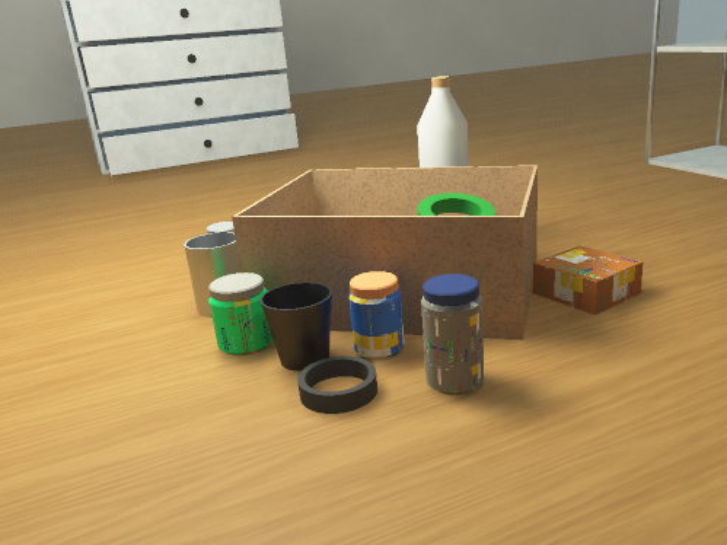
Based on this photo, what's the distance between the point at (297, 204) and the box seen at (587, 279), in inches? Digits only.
19.6
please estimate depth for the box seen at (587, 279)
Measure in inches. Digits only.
36.1
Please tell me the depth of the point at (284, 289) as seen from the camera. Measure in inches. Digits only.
34.9
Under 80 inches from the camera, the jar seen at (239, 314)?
Yes.
